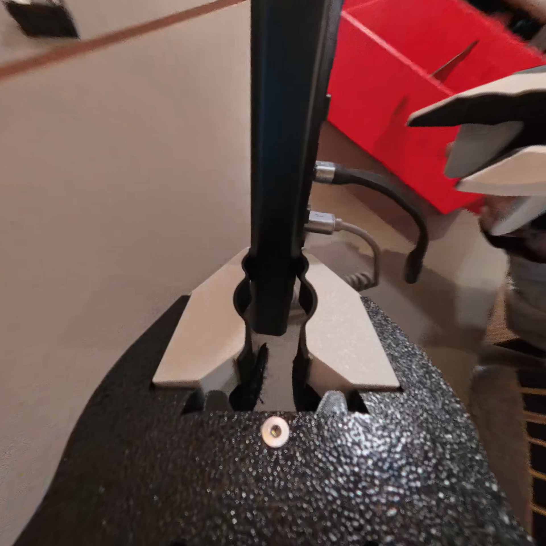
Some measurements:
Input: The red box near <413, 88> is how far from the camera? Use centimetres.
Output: ~23.1 cm
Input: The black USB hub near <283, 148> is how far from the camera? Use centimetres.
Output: ~7.8 cm
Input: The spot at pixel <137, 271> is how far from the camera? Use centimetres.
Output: ~20.2 cm
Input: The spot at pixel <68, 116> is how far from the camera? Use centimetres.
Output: ~24.7 cm
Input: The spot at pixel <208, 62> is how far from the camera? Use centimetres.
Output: ~32.4 cm
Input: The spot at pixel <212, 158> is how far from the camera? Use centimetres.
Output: ~26.4 cm
